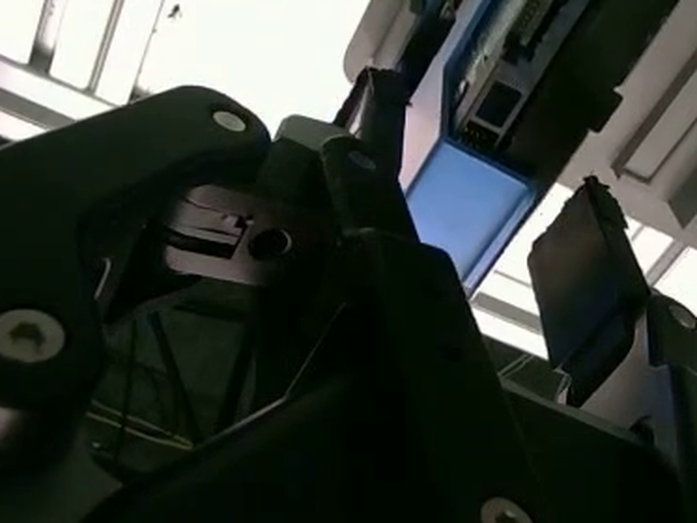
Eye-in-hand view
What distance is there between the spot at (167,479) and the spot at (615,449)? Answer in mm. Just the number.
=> 52
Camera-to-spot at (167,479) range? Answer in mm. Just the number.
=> 67
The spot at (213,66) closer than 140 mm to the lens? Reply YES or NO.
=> NO
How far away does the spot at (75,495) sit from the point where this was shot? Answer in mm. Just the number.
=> 67
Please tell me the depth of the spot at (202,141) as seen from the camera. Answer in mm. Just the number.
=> 98
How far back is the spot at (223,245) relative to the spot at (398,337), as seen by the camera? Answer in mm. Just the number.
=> 25
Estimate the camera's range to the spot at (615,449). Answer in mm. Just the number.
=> 88
